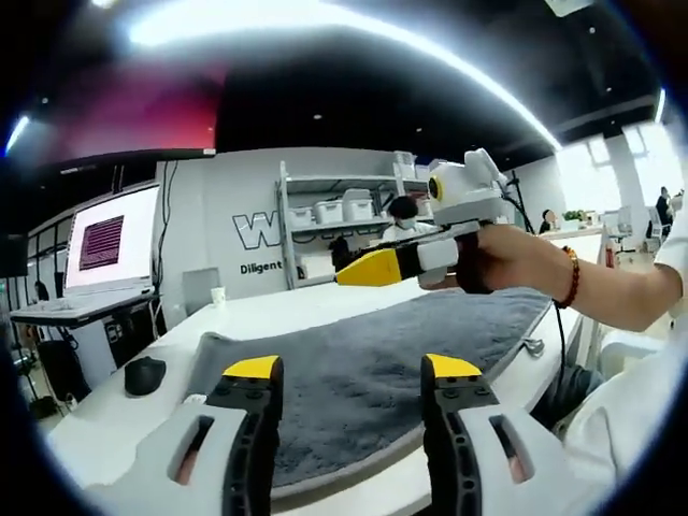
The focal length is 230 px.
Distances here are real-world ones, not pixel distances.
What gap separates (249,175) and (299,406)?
3.075 metres

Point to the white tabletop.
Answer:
(118, 420)

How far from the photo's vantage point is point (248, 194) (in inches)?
105.58

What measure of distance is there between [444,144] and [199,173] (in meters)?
3.977

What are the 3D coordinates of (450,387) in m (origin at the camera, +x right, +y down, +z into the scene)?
(0.041, 0.051, 0.073)

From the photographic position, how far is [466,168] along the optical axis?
7.42 inches

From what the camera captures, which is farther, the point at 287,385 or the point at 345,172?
the point at 345,172

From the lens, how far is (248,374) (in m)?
0.085

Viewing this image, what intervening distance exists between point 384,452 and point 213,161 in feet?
10.804

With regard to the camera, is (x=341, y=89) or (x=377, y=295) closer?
(x=377, y=295)

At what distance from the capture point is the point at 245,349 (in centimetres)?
32.3

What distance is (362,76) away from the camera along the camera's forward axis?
1933mm

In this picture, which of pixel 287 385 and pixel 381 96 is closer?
pixel 287 385

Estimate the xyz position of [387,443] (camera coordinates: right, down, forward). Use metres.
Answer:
(0.026, 0.121, 0.109)

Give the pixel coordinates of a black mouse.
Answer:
(144, 375)

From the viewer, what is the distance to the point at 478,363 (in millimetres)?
180

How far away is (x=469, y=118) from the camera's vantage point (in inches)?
109.29

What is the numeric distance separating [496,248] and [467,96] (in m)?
3.402

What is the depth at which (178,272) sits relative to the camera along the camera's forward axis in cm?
205.1
